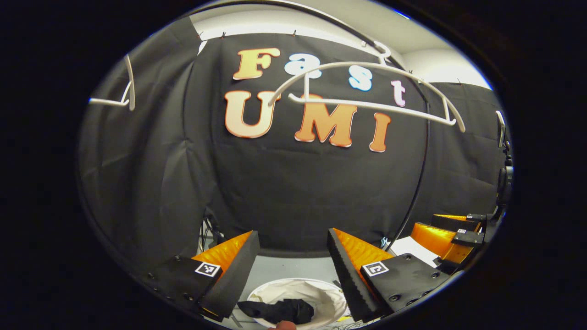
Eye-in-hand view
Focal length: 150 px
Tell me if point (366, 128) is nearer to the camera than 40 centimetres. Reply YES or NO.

NO

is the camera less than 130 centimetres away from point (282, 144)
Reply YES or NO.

YES

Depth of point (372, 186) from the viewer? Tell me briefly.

Maybe 86.5 centimetres.

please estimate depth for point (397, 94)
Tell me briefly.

72.5 centimetres or so.

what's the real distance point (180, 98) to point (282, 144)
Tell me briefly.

Estimated: 71.1 centimetres.

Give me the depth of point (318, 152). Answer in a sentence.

Point (318, 152) sits about 80.7 centimetres away.

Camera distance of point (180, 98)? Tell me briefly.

58.3 centimetres from the camera.

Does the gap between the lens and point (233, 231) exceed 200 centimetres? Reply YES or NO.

NO

